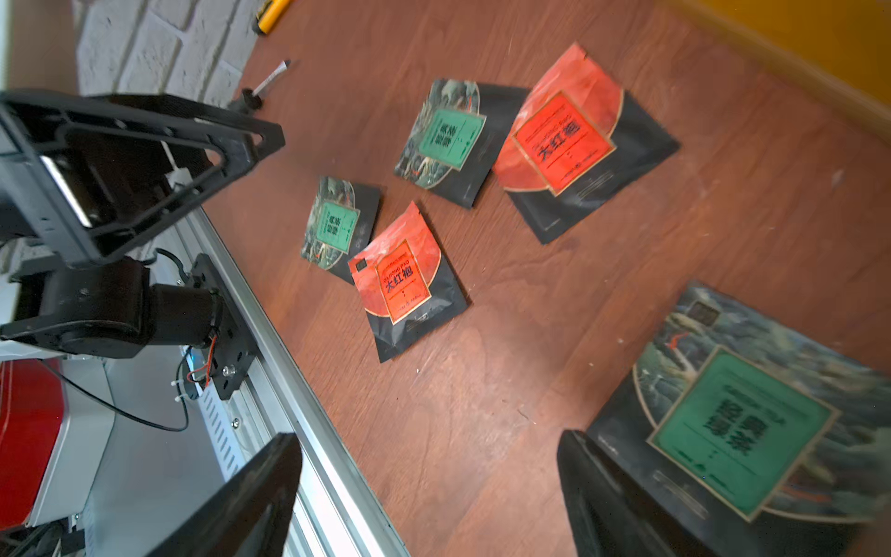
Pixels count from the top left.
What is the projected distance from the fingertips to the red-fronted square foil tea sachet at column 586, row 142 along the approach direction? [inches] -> 5.1 inches
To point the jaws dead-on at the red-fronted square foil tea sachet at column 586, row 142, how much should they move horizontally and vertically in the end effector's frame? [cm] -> right 8.8 centimeters, up 7.0 centimeters
